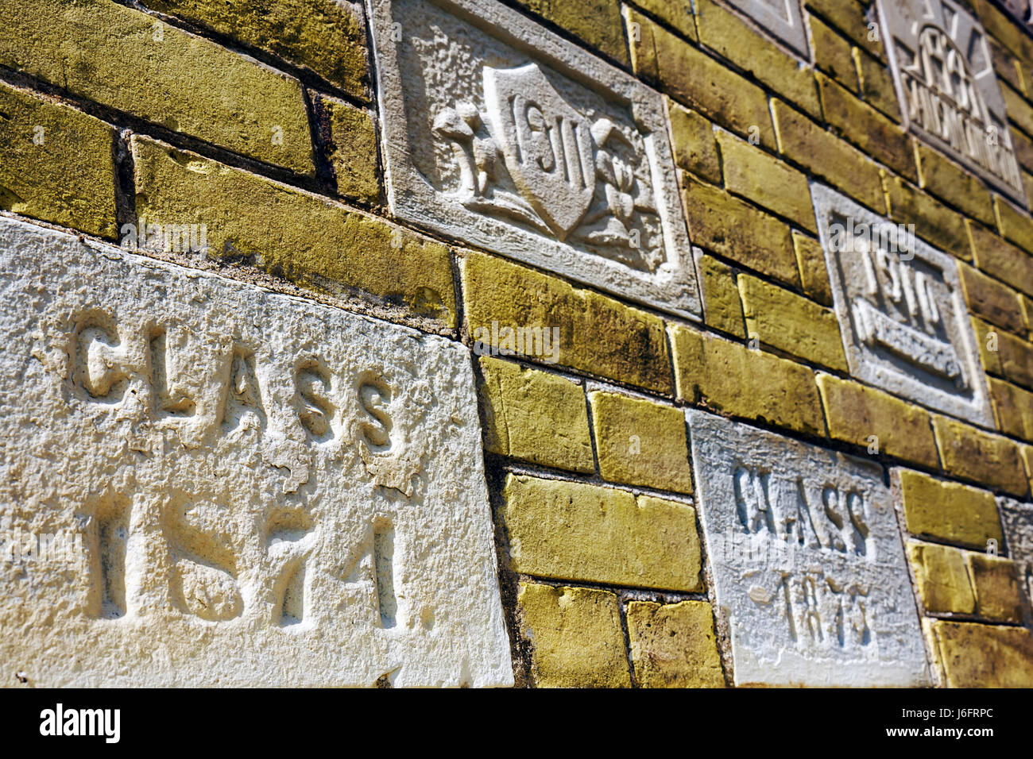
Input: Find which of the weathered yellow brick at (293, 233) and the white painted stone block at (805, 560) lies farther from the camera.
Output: The white painted stone block
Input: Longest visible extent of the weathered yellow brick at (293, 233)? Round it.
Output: 21 cm
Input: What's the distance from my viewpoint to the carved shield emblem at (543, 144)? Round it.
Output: 107 cm
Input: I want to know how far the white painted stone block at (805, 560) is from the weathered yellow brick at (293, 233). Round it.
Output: 47 cm
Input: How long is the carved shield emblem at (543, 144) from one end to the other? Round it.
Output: 12 cm
